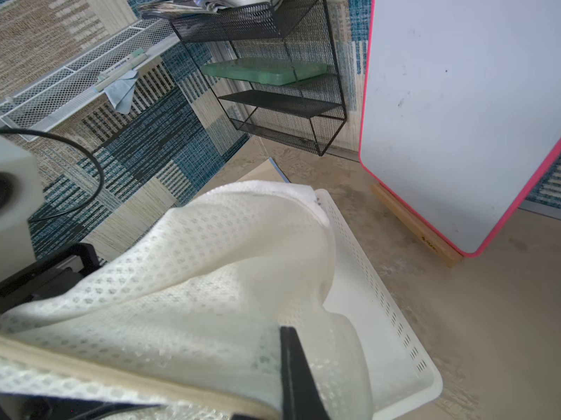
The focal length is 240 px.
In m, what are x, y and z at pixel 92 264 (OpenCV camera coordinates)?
(-0.111, 0.030, 0.140)

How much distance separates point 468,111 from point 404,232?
0.797 feet

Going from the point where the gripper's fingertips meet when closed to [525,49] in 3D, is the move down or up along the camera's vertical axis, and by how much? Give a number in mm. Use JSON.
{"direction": "up", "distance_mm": 186}

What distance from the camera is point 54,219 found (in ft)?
1.898

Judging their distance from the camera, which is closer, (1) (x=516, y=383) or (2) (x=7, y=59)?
(1) (x=516, y=383)

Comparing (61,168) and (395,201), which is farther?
(61,168)

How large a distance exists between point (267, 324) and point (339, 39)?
52.7 cm

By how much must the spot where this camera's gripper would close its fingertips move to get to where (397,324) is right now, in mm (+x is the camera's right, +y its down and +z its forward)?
(168, 105, 248)

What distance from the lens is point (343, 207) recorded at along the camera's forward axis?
1.800 feet

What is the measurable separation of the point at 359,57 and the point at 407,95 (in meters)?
0.174

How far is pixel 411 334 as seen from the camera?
30.5 cm

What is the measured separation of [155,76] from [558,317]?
0.907 m

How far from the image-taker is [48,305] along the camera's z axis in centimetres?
9.3

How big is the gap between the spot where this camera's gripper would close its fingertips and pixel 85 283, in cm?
8.5

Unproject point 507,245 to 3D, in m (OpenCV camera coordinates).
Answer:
(0.383, 0.056, 0.399)

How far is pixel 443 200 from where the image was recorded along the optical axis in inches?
14.25

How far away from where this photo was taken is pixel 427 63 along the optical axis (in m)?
0.301

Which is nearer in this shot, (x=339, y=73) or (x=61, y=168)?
(x=339, y=73)

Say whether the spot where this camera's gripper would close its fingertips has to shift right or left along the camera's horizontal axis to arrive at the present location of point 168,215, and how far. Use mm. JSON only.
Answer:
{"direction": "left", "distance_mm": 59}

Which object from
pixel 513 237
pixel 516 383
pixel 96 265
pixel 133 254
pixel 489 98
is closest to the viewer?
pixel 133 254

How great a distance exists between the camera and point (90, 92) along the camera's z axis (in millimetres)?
484

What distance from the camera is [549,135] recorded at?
0.222 meters

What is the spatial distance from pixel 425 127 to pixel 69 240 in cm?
83.0

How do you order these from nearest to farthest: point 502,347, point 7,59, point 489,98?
point 489,98
point 502,347
point 7,59

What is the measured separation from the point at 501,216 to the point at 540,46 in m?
0.171

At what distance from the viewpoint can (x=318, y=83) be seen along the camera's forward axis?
1.821ft

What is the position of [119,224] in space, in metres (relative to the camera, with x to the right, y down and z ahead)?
(-0.471, 0.039, 0.689)
